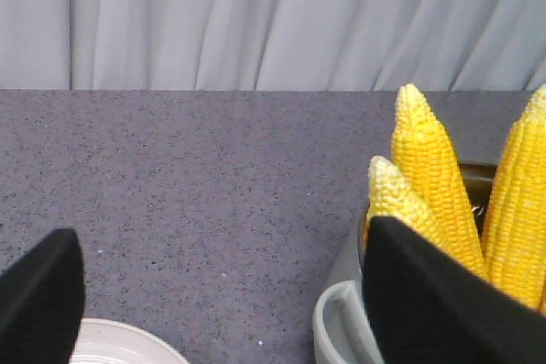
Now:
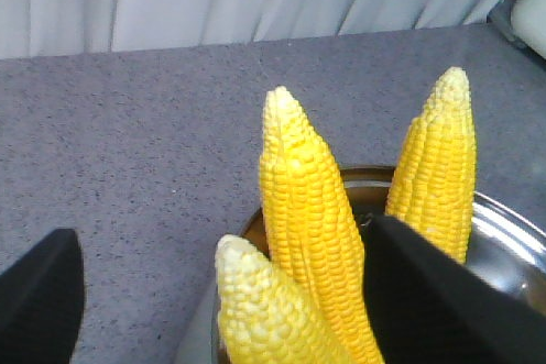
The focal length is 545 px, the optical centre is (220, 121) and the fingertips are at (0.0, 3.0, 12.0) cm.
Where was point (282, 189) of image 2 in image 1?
[409, 153]
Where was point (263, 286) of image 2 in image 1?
[401, 187]
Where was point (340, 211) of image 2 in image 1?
[453, 174]
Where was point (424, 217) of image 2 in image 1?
[521, 193]
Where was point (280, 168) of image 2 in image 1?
[408, 139]
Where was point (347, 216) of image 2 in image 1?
[458, 178]
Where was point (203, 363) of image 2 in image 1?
[351, 262]
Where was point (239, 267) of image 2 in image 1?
[385, 172]
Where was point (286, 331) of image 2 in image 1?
[415, 218]
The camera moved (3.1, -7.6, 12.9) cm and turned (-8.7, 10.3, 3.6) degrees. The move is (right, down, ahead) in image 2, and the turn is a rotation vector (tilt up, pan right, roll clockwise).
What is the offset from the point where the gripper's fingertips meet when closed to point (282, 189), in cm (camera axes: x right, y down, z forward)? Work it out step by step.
In image 1: (409, 153)
Lens distortion: small
Without the rotation = (409, 153) rotated by (8.7, -10.3, -3.6) degrees = (304, 62)
Shift in y = 62 - 189 = -127 px
Pixels from centre = 62 - 121 = -59 px
Depth = (focal length * move down - pixels from centre * move ahead) / shift = (545 * (-7.6) - (-59) * 12.9) / (-127) = (-4142 - (-761.1)) / (-127) = -3380.9 / (-127) = 26.6 cm
Right of the camera = (x - centre x) * depth / focal length = (282 - 220) * 26.6 / 545 = 3.0 cm
Down from the camera = (y - centre y) * depth / focal length = (189 - 121) * 26.6 / 545 = 3.3 cm
From the fingertips = (right, down, depth) - fingertips = (3.0, 3.3, 26.6) - (0.0, 3.0, 12.0) = (3.0, 0.3, 14.6) cm
Would the fingertips close on that exact spot? no
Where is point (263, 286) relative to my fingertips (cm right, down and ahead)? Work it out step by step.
In image 1: (401, 187)
Lens distortion: small
Without the rotation = (401, 187) rotated by (8.7, -10.3, -3.6) degrees = (298, 95)
Shift in y = 95 - 286 = -191 px
Pixels from centre = 95 - 121 = -26 px
Depth = (focal length * move down - pixels from centre * move ahead) / shift = (545 * (-7.6) - (-26) * 12.9) / (-191) = (-4142 - (-335.4)) / (-191) = -3806.6 / (-191) = 19.9 cm
Right of the camera = (x - centre x) * depth / focal length = (263 - 220) * 19.9 / 545 = 1.6 cm
Down from the camera = (y - centre y) * depth / focal length = (286 - 121) * 19.9 / 545 = 6.0 cm
From the fingertips = (right, down, depth) - fingertips = (1.6, 6.0, 19.9) - (0.0, 3.0, 12.0) = (1.6, 3.0, 7.9) cm
Would the fingertips close on that exact spot? no
